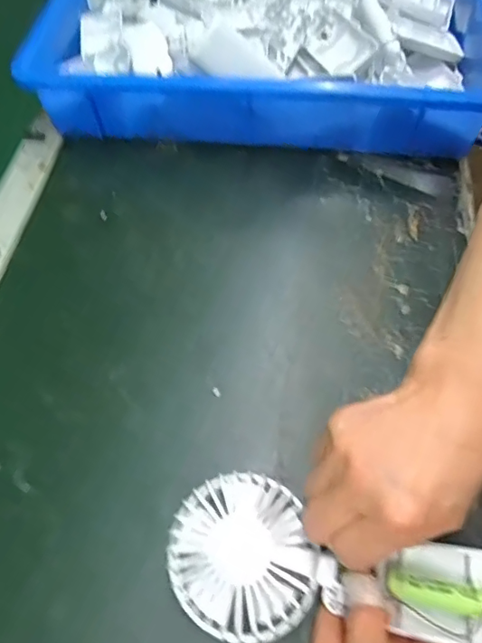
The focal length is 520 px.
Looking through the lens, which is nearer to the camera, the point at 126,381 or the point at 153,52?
the point at 126,381

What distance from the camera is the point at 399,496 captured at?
245 millimetres

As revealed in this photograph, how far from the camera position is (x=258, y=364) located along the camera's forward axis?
39.3cm

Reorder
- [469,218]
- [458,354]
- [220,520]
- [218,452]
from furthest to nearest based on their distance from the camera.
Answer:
[469,218] → [218,452] → [220,520] → [458,354]

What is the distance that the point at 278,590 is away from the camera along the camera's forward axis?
28.6 cm

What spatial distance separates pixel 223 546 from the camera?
29.4 centimetres

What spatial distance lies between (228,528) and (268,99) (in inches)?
13.38

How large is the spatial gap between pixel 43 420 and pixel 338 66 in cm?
39.2

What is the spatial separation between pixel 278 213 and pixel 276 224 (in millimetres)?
12

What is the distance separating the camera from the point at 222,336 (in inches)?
15.95

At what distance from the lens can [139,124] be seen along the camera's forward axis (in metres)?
0.487

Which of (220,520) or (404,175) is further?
(404,175)

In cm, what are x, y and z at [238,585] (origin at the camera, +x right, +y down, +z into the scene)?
(-0.2, 14.3, 28.8)

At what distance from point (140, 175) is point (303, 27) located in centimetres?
21.0

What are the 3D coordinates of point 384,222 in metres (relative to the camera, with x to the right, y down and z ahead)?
(0.126, -0.087, 0.453)

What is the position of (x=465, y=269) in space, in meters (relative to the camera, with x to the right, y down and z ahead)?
(0.128, -0.030, 0.295)

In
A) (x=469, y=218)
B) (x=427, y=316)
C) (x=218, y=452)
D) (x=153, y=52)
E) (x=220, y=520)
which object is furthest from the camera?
(x=153, y=52)

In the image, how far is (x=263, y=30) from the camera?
46.8cm

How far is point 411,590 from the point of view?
28.3cm

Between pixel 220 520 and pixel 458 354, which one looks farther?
pixel 220 520

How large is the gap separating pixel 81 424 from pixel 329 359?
0.188 m

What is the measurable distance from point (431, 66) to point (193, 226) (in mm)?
301

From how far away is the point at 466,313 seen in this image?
0.279 m
